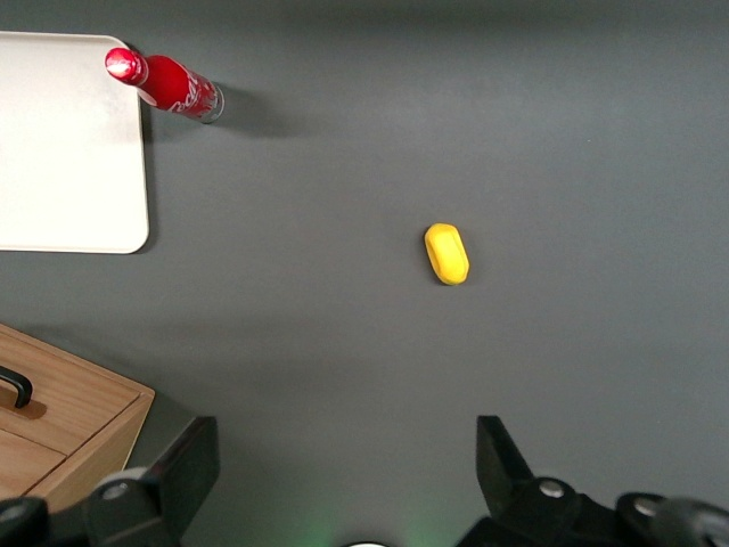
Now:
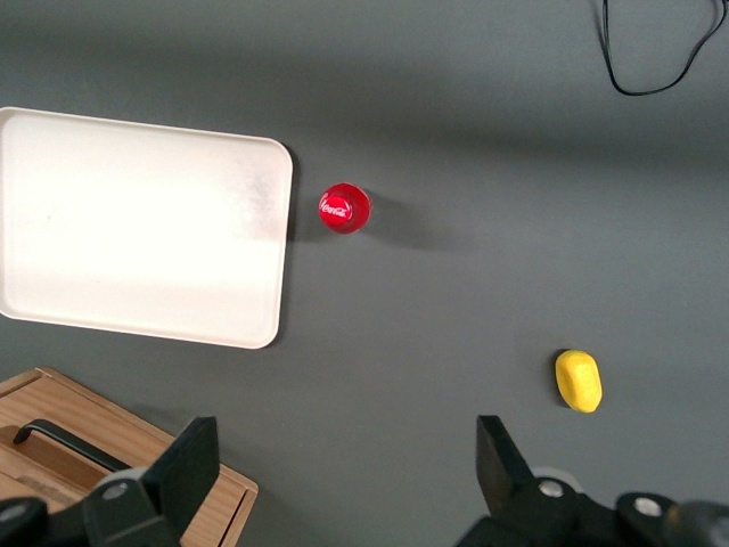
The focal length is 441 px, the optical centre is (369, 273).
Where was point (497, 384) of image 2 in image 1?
[371, 267]
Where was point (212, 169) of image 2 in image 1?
[58, 75]
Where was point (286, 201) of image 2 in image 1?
[137, 101]
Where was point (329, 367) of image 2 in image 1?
[205, 266]
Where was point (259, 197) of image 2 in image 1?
[110, 100]
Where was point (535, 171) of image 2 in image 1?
[379, 46]
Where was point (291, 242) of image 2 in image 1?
[149, 143]
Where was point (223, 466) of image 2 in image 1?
[115, 374]
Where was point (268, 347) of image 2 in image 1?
[141, 250]
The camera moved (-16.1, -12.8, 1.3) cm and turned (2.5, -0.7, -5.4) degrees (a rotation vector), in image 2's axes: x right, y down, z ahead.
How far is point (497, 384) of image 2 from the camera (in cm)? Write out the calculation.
Same point in image 1: (371, 267)
Lens distortion: small
With the camera's turn undone = (371, 267) rotated by (-2.5, 0.7, 5.4) degrees = (376, 287)
Shift in x = 376 - 497 = -121 px
Pixels from centre = 376 - 369 = 7 px
Depth = (focal length * move right - pixels from centre * move ahead) / shift = (441 * (-16.1) - 7 * 1.3) / (-121) = (-7100.1 - 9.1) / (-121) = -7109.2 / (-121) = 58.8 cm
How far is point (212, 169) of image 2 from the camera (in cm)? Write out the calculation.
Same point in image 1: (58, 75)
Lens distortion: small
With the camera's turn undone = (58, 75) rotated by (-2.5, 0.7, 5.4) degrees = (90, 72)
Shift in x = 90 - 212 = -122 px
Pixels from centre = 90 - 369 = -279 px
Depth = (focal length * move right - pixels from centre * move ahead) / shift = (441 * (-16.1) - (-279) * 1.3) / (-122) = (-7100.1 - (-362.7)) / (-122) = -6737.4 / (-122) = 55.2 cm
